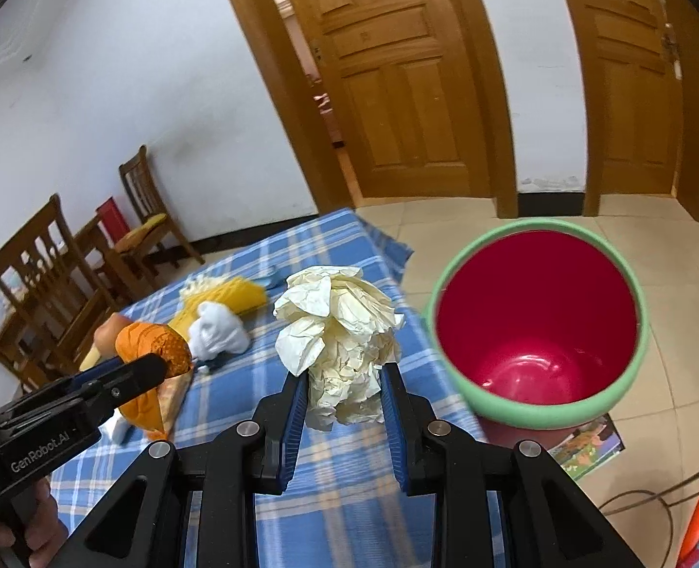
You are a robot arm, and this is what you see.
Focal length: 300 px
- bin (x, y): (538, 414)
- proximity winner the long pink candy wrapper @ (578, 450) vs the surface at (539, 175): not in frame
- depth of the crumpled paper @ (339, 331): 113 millimeters
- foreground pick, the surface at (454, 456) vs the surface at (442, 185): the surface at (454, 456)
